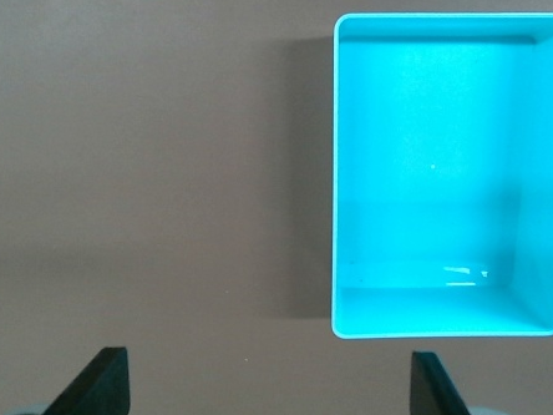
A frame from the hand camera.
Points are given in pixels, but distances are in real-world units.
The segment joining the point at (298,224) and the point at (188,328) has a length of 19.4cm.
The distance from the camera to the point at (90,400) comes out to 12.8cm.
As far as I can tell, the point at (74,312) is 62.4cm from the camera.
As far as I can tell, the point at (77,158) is 57.5cm from the camera.
